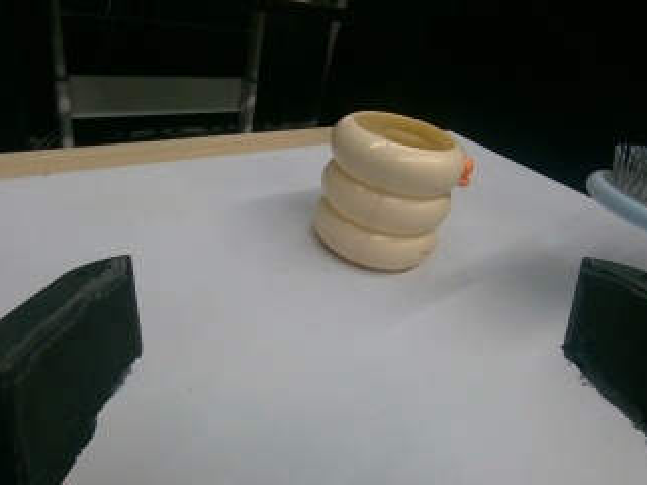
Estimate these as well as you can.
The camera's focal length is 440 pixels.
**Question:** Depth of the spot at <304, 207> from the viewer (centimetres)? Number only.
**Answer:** 40.5

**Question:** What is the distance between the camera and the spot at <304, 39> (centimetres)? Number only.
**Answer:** 229.3

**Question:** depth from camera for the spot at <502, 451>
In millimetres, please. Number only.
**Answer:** 230

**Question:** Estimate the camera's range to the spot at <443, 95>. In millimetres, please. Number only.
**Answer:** 1489

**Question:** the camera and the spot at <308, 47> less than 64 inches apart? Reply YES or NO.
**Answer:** NO

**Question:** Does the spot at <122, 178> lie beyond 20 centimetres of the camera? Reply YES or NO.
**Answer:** YES

